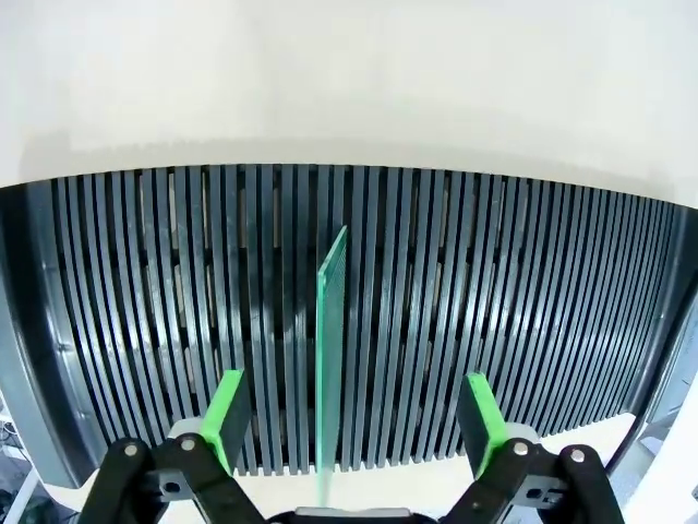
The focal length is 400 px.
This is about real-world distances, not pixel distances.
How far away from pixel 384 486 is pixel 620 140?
0.299 meters

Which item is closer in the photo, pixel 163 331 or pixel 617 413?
pixel 163 331

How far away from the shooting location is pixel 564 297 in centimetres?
20.9

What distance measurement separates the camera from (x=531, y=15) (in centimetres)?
17.7

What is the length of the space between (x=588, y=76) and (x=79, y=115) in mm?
299

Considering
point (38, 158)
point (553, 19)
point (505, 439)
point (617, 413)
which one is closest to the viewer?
point (505, 439)

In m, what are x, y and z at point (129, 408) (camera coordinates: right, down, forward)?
(-0.123, 0.076, 0.186)

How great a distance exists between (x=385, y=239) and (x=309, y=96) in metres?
0.079

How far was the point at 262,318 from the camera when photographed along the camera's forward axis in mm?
182

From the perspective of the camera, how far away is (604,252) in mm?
206

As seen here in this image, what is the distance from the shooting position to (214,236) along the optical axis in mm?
168

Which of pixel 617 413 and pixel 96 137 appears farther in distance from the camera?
pixel 617 413

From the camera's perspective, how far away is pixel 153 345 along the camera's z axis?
0.588 ft

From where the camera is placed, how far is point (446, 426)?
0.224 meters

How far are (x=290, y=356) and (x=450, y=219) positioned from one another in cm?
10.4

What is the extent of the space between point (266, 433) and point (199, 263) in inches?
4.08

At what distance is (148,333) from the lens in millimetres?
175

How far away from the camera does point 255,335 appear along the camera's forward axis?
0.186 metres

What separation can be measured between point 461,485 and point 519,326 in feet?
0.510

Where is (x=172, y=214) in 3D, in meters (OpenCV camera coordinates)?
(-0.081, -0.027, 0.166)

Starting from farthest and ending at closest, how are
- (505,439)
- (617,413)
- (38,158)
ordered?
(617,413) > (38,158) > (505,439)

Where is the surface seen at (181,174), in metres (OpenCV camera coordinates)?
(-0.073, -0.044, 0.157)

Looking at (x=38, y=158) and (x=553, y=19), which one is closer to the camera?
(x=38, y=158)
